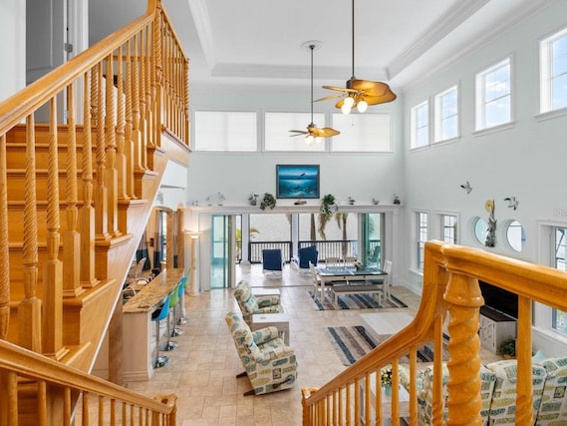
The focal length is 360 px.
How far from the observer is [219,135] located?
8.59m

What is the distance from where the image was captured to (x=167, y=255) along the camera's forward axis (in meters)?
7.85

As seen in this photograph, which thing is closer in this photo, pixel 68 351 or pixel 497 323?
pixel 68 351

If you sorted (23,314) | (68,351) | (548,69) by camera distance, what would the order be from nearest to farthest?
(23,314) → (68,351) → (548,69)

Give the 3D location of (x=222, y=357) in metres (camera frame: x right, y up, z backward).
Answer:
(-0.86, -2.04, -5.02)

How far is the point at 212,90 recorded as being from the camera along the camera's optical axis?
8477 millimetres

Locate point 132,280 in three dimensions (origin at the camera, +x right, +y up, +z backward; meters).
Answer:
(-3.04, -1.36, -7.14)

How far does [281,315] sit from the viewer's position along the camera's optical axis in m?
5.18

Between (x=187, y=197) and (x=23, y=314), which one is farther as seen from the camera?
(x=187, y=197)

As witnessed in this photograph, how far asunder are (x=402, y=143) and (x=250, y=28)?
15.6 feet

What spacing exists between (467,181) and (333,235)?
8.20 meters

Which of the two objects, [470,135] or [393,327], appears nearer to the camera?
[393,327]

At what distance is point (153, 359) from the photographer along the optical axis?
4.80 metres

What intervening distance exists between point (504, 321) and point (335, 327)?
8.41 ft

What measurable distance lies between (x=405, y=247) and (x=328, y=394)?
747 centimetres

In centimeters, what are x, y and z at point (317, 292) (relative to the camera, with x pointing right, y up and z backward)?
(80, -188, -842)

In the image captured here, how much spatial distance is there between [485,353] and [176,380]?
4.28 m

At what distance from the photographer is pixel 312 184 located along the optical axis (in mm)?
8761

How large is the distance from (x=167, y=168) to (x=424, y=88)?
6.94 metres

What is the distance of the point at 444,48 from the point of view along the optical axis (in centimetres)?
656

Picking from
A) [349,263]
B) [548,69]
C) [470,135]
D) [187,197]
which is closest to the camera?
[548,69]

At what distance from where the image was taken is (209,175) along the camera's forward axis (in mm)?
8516

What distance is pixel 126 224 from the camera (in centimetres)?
182
